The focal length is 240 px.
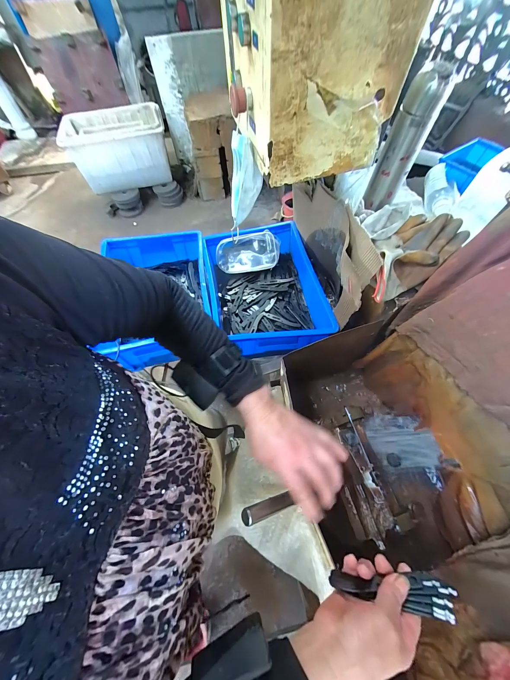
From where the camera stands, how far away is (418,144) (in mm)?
445

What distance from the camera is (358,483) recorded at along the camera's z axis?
0.39 meters

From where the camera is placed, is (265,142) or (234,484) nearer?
(265,142)

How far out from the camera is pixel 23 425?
13.9 cm

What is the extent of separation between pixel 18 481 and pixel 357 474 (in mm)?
425

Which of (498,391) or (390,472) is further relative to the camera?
(390,472)

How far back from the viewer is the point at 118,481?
0.18 meters

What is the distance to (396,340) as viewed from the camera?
45.5cm

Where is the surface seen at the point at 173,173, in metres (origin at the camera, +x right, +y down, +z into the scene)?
(-0.719, -1.478, 2.150)

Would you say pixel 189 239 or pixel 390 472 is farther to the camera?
pixel 189 239

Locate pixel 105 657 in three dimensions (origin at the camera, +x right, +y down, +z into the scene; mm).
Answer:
(-90, 192, 146)

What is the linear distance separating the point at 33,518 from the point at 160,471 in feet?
0.24

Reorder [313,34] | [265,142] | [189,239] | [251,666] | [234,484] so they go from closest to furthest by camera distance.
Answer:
[251,666]
[313,34]
[265,142]
[234,484]
[189,239]

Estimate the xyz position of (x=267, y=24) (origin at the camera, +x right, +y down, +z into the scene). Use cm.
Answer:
(1.3, -34.4, 26.4)

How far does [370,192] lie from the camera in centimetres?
54.8

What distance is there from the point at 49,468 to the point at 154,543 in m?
0.09

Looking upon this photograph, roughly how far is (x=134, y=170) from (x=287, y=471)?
2.09 metres

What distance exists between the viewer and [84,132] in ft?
5.37

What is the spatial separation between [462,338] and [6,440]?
484mm

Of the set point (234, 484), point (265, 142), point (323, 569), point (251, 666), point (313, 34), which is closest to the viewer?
point (251, 666)

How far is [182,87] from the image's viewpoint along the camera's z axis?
1.50 metres

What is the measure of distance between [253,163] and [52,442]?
1.710 feet

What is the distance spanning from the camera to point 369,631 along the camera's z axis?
0.23 m
